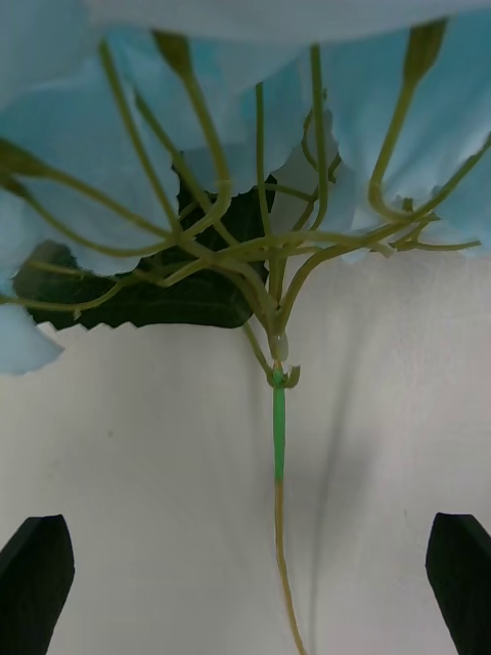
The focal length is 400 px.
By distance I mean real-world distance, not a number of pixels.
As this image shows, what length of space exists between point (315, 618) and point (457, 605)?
0.11m

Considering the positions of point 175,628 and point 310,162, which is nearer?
point 310,162

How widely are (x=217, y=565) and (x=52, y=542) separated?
0.361 ft

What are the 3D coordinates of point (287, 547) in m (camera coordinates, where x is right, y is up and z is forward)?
(0.020, -0.090, 0.165)

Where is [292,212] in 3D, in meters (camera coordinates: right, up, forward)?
(0.016, 0.036, 0.125)

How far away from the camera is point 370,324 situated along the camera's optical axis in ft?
0.43

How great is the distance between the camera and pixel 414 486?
0.472 feet

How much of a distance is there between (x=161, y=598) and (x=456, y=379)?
16.9 cm

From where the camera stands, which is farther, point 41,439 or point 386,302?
point 41,439

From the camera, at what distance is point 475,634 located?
0.08m

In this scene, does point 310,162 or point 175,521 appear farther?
point 175,521

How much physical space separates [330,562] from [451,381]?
9.0 cm

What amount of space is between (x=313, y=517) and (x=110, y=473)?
0.09 meters

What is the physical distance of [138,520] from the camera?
0.594 ft

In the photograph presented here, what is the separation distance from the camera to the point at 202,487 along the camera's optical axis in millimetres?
167

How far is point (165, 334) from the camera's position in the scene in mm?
152

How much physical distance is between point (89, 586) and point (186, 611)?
52mm

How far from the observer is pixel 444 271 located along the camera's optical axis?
122 millimetres

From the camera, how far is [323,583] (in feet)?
0.54

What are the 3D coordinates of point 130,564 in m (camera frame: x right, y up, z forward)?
(-0.052, -0.113, 0.190)

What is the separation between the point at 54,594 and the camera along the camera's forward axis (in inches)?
3.37
